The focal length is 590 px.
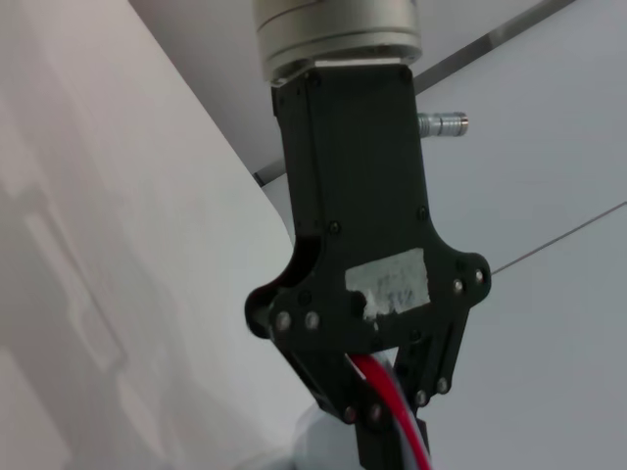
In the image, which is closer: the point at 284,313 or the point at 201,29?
the point at 284,313

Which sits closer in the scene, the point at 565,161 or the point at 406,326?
the point at 406,326

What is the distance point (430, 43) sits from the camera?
27.82 inches

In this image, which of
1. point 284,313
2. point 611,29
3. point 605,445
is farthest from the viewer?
point 611,29

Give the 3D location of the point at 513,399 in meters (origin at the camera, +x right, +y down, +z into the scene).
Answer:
(0.161, 0.136, 0.497)

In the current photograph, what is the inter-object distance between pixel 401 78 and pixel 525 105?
50.5 cm

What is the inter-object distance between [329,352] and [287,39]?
0.344 feet

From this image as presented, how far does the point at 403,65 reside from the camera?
20.5cm

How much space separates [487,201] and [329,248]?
1.518 ft

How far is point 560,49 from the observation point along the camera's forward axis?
67.2cm

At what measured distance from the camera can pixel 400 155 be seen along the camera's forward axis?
20.5 centimetres

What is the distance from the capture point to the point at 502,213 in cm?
60.6

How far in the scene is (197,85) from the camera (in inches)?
27.46

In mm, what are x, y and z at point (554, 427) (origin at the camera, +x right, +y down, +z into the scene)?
(183, 150, 468)

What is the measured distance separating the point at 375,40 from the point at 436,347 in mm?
109

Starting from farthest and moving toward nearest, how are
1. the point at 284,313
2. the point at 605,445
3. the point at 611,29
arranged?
1. the point at 611,29
2. the point at 605,445
3. the point at 284,313

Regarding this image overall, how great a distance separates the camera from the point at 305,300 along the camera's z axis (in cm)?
19.4

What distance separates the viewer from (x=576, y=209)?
1.867 ft

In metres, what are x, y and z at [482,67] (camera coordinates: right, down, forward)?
(0.195, -0.204, 0.718)

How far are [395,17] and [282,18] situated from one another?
37mm

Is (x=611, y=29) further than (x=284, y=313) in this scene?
Yes

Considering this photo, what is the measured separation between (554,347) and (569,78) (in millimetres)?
305

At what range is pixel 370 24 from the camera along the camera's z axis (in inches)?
7.55
